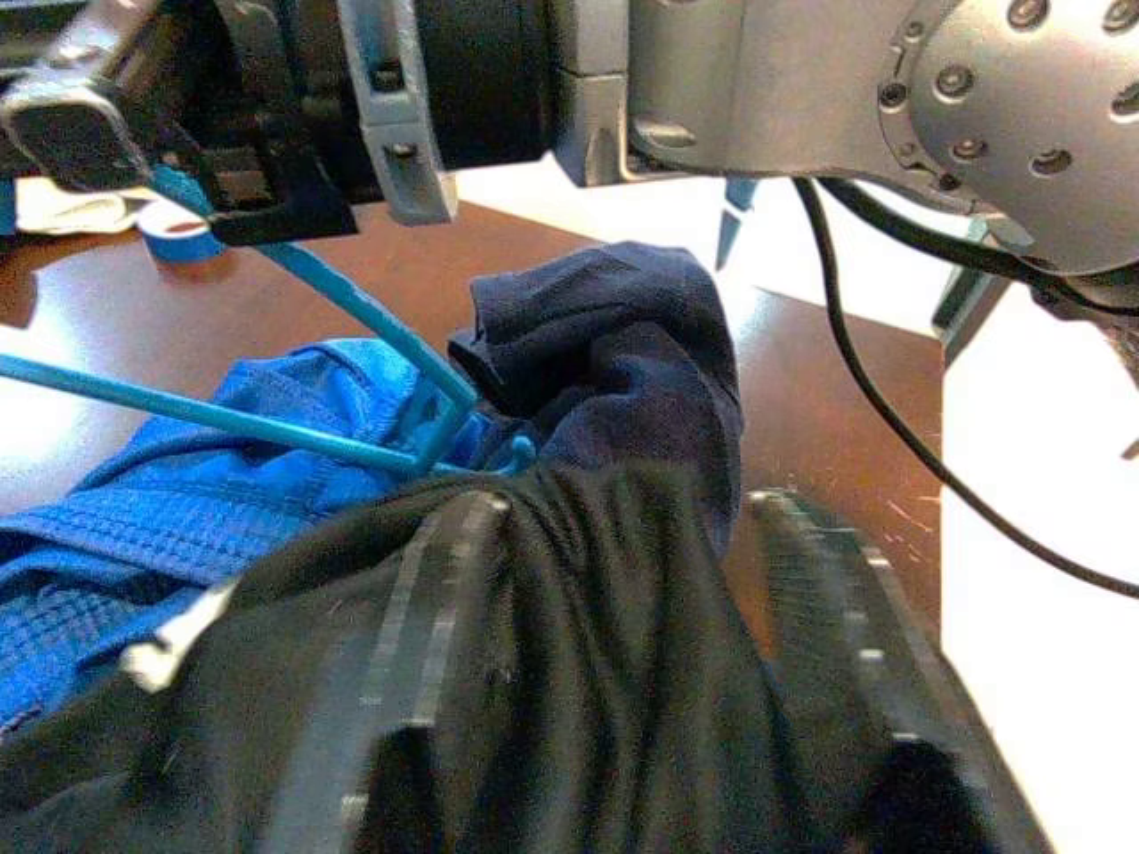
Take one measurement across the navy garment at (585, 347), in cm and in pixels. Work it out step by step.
Actual size ≈ 11.7 cm
Edge pixels: (471, 293), (741, 422)
Size in pixels = √((741 − 471)² + (422 − 293)²) = 299 px
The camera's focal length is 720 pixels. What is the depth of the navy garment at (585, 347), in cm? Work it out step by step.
Depth = focal length × actual size ÷ size in pixels = 720 × 11.7 ÷ 299 = 28.2 cm
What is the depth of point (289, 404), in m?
0.28
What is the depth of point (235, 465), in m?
0.25
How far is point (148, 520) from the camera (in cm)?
21.3
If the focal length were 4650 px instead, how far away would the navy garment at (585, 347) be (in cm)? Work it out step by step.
Depth = focal length × actual size ÷ size in pixels = 4650 × 11.7 ÷ 299 = 182.0 cm
